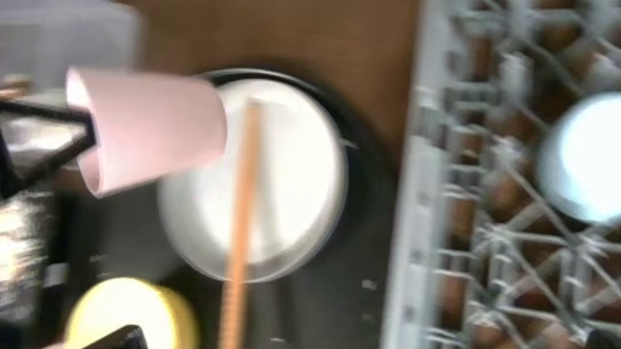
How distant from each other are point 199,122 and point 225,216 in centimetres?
12.0

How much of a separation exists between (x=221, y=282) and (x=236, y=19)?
10.84 inches

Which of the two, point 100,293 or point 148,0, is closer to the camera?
point 100,293

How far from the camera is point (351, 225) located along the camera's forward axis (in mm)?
413

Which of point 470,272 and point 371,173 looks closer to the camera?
point 470,272

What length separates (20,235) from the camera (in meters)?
0.566

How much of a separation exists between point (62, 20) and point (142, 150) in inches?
8.69

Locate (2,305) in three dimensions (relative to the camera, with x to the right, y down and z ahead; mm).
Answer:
(-350, 150, 563)

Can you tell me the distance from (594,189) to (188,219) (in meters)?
0.372

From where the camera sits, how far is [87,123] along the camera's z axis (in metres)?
0.327

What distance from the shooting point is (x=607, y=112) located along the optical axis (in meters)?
0.245

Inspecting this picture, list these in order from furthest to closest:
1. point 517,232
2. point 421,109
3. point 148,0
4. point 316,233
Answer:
point 148,0
point 316,233
point 517,232
point 421,109

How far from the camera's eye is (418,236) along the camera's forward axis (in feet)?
1.010

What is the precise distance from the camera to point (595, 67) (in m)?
0.341

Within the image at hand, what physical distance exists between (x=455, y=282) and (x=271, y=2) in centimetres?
33.7

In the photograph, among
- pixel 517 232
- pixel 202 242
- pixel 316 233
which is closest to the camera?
pixel 517 232

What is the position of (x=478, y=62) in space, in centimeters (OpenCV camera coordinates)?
(14.3, -9.5, 38.3)

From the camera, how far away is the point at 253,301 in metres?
0.442

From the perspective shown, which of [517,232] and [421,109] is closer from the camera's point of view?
[421,109]

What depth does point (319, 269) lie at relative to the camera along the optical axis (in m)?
0.419

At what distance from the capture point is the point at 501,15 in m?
0.372

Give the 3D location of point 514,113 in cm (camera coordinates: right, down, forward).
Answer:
(16.7, -5.0, 36.5)

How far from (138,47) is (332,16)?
240 millimetres
